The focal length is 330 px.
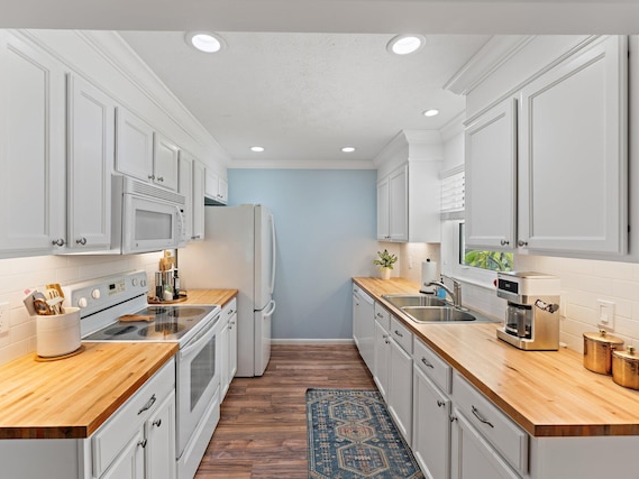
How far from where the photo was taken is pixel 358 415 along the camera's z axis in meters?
2.76

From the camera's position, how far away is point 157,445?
150 cm

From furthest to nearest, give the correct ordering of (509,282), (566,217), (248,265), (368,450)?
(248,265) > (368,450) > (509,282) > (566,217)

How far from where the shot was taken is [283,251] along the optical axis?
4.50 meters

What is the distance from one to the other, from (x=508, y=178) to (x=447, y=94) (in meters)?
1.00

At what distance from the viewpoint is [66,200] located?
4.45 ft

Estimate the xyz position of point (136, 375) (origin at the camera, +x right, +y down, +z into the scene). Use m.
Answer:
(-0.76, 0.56, 1.34)

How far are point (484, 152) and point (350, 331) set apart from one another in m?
3.25

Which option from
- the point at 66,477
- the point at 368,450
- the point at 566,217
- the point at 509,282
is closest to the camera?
the point at 66,477

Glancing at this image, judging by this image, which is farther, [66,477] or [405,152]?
[405,152]

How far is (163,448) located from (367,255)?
11.2ft

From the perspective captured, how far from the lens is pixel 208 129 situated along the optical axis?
3.12m

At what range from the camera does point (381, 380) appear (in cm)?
296

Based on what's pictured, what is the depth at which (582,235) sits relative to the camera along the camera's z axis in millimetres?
1290

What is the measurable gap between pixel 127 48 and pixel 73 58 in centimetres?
39

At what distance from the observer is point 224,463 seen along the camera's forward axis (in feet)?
7.10

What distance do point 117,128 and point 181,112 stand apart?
93 cm

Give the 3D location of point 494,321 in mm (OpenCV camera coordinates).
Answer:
(1163, 546, 2238)

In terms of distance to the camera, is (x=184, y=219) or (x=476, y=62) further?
(x=184, y=219)

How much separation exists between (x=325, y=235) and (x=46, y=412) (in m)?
3.68

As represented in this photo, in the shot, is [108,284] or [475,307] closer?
[108,284]

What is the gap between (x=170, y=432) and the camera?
65.5 inches

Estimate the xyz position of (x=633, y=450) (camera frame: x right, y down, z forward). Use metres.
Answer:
(0.99, 0.67, 1.07)
